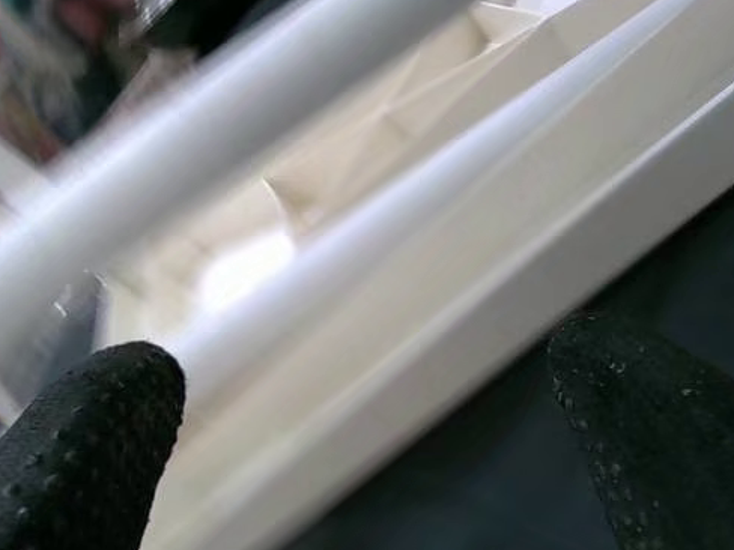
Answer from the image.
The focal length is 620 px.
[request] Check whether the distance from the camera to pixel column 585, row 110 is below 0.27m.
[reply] yes
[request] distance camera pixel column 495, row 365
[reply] 0.211m
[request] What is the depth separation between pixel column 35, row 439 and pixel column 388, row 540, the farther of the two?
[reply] 0.143m
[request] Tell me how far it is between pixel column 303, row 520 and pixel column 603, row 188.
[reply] 0.157m
